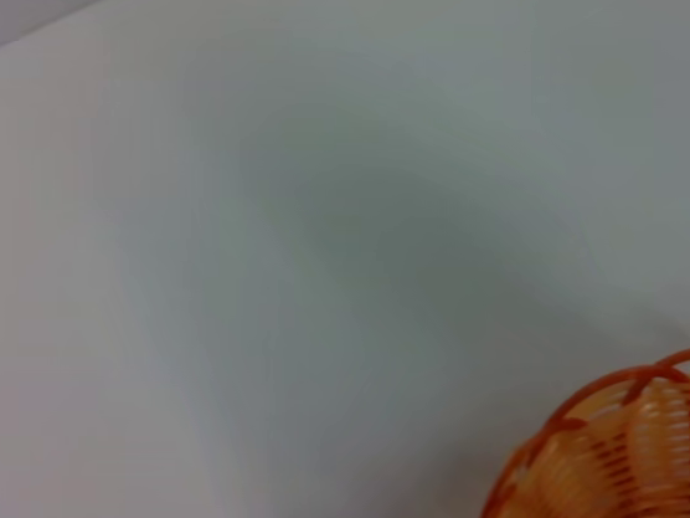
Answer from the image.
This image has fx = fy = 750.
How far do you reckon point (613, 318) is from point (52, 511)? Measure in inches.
7.5 inches.
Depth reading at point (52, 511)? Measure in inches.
8.2 inches.
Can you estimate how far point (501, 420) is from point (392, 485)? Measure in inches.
1.7 inches.
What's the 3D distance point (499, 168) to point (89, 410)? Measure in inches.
6.9 inches.
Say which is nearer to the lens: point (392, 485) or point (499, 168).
Point (392, 485).
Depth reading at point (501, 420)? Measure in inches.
9.5 inches.
